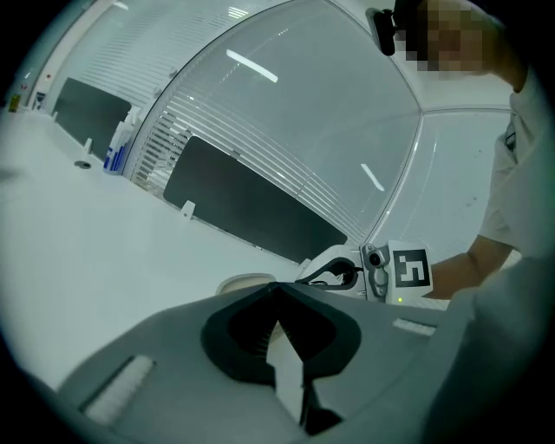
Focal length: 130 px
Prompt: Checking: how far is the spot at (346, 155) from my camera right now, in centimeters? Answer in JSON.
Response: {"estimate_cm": 52.1}

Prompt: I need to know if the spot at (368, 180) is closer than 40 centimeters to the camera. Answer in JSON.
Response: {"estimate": false}

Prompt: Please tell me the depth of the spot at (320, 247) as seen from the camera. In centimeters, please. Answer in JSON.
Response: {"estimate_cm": 58.0}

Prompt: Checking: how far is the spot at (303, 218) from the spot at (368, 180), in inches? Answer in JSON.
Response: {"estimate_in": 17.0}

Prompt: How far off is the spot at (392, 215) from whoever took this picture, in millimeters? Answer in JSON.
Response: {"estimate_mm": 648}

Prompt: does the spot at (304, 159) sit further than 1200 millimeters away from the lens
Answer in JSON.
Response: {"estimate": false}

